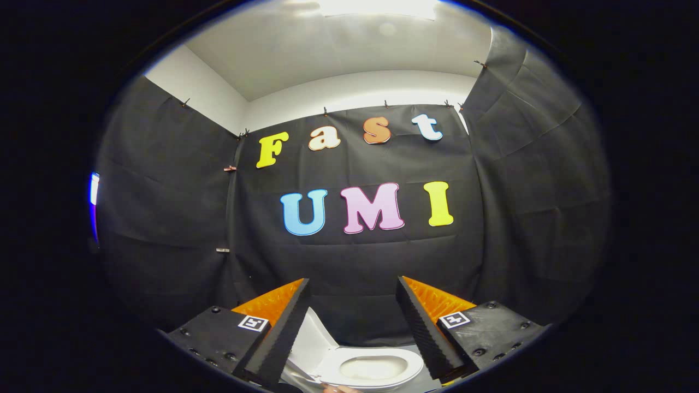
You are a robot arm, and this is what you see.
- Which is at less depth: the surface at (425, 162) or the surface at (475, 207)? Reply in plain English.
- The surface at (475, 207).
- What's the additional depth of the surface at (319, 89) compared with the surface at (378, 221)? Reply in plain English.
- Approximately 1375 mm.
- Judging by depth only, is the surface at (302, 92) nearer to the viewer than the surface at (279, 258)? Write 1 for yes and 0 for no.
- 0
